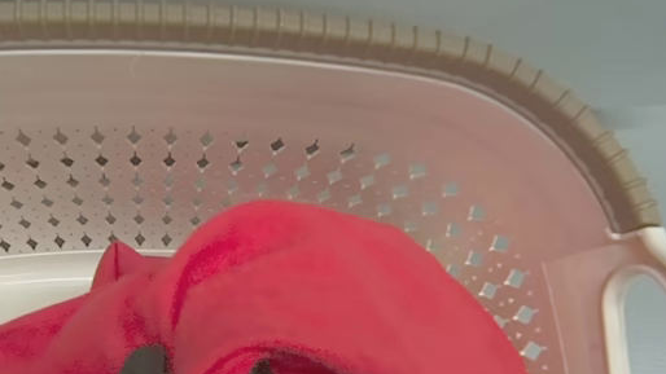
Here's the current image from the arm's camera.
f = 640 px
Q: I'd like to know the distance between the surface at <262, 61> and the surface at <583, 242>. (Unit: metres) Tell me briefly.
A: I'd say 0.089 m.
Q: What depth does the camera see the surface at <592, 372> at (metres)? Tell me briefly.
A: 0.162 m.
Q: Estimate the camera's range to the surface at <262, 61>. (Unit: metres) Tell me briefly.
A: 0.172 m.
Q: What depth does the camera see the surface at <560, 324> at (metres)? Tell me briefly.
A: I'd estimate 0.170 m.
